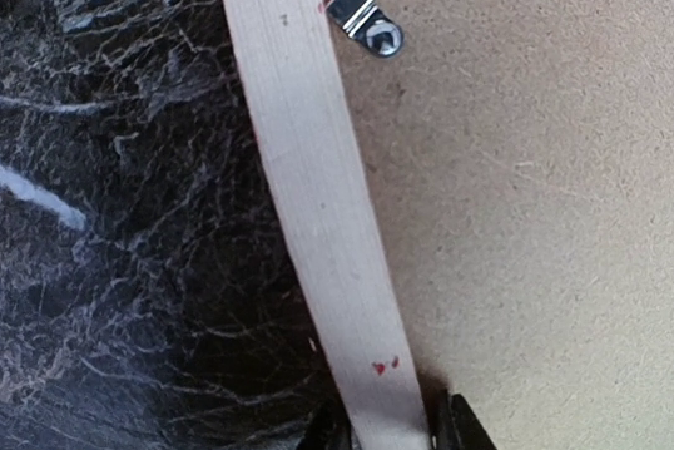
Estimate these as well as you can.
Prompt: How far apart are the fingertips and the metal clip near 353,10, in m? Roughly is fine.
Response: 0.09 m

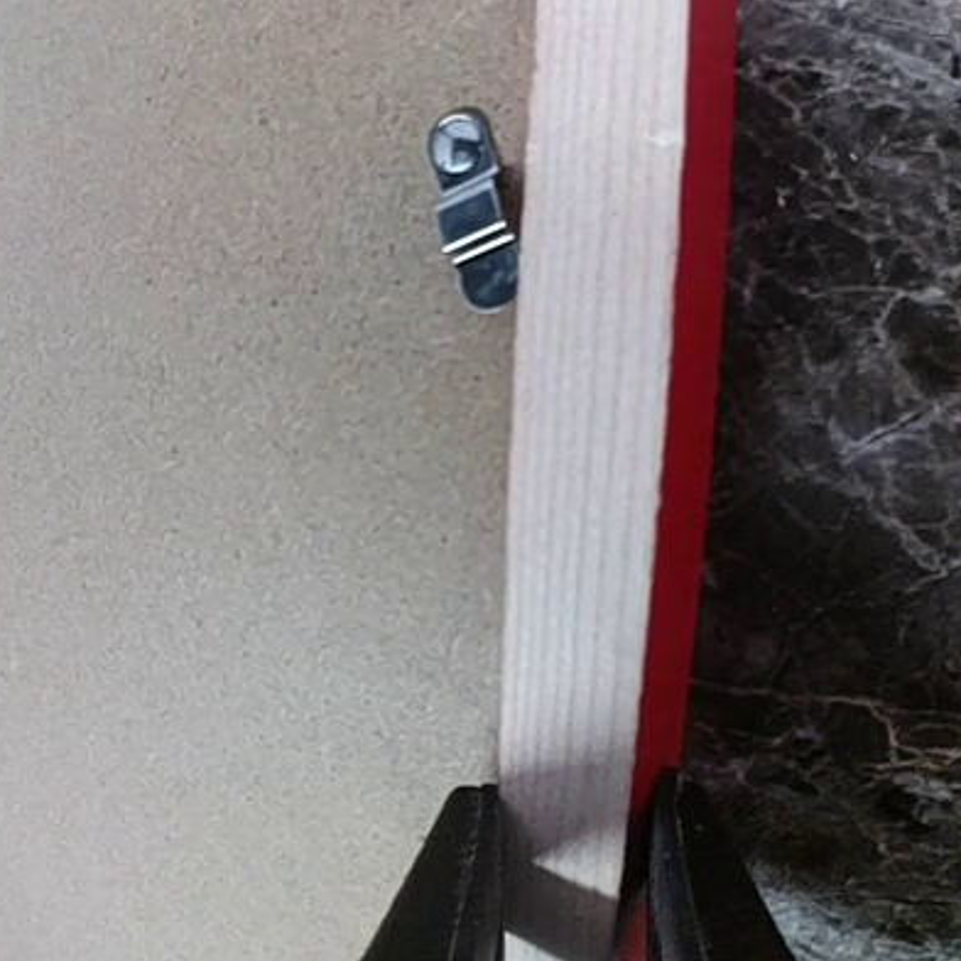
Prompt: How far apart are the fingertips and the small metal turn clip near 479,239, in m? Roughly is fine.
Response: 0.07 m

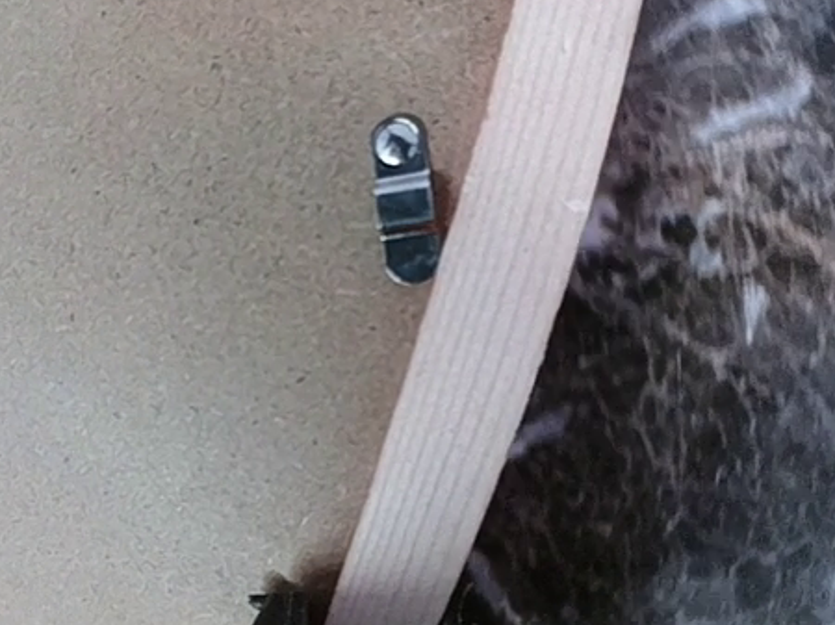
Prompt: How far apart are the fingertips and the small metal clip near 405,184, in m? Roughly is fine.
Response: 0.07 m

